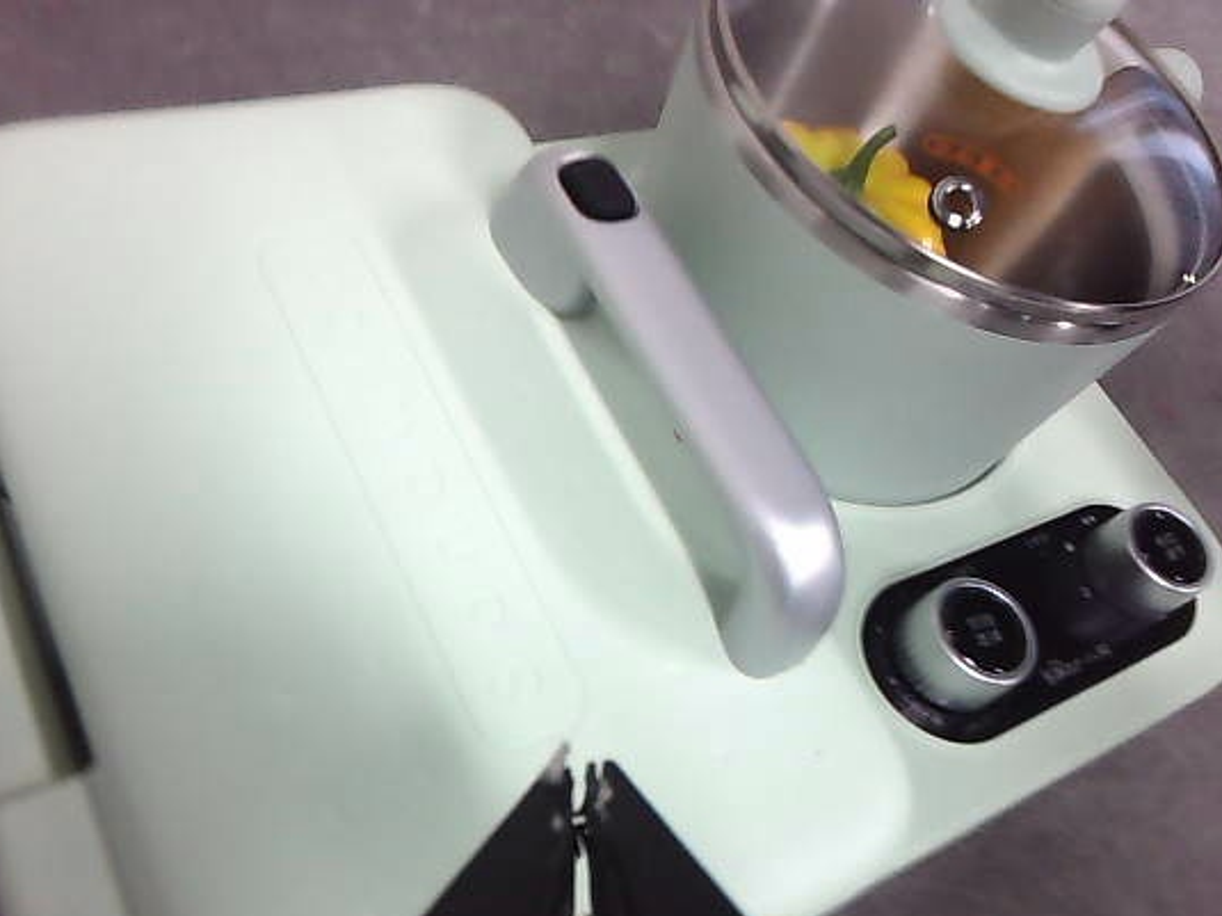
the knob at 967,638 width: 4cm
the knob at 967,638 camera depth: 28cm
